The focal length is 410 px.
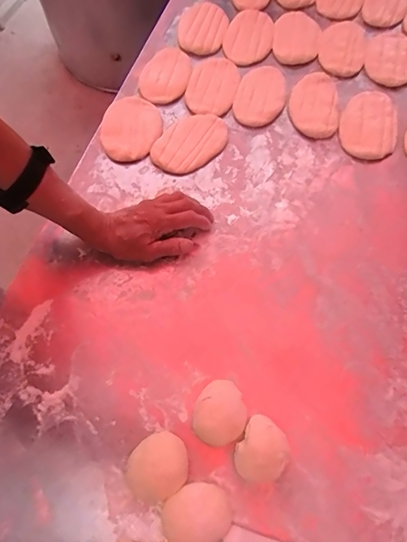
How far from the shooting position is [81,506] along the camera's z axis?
0.414 metres

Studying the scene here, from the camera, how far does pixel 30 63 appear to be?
79.84 inches

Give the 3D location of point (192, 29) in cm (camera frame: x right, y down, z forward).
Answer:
(-2.0, -43.9, 73.4)

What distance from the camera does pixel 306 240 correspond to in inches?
21.63

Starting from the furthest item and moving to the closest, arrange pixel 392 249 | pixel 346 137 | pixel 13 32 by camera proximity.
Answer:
pixel 13 32
pixel 346 137
pixel 392 249

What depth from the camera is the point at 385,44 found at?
2.380 ft

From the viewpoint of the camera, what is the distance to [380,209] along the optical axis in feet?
1.885

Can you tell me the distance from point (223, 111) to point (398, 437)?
0.517m

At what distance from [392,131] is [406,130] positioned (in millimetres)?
20

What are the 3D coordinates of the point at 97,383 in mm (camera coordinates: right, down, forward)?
(-121, 128, 463)

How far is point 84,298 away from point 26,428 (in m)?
0.160

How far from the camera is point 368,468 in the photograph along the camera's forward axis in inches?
16.73

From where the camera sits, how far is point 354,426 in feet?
1.451

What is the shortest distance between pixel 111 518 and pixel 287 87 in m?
0.671

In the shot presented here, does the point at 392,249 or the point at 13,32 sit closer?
the point at 392,249

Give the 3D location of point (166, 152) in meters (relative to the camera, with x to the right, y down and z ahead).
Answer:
(-0.056, -0.179, 0.612)

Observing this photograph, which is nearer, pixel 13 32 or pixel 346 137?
pixel 346 137

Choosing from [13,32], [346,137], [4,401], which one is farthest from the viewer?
[13,32]

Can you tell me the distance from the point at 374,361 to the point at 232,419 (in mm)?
183

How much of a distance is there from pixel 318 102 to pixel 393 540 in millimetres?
596

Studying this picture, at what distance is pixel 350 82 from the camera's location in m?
0.687

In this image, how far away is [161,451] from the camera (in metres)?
0.410

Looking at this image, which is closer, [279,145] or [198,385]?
[198,385]
